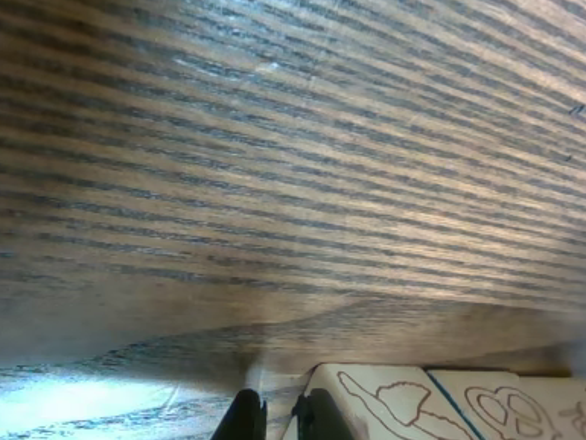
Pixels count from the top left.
more distant: pixel (11, 143) or pixel (451, 175):
pixel (451, 175)
depth of the table @ (247, 148):
77 millimetres
range to pixel (496, 57):
86 millimetres
depth at pixel (67, 186):
70 millimetres
straight-line distance the table @ (247, 148) to pixel (11, 143):
33 millimetres
camera-to-pixel (433, 114) distance:
86 millimetres
lens-to-pixel (96, 404) distance:
88 millimetres
distance from camera to pixel (429, 122):
87 millimetres
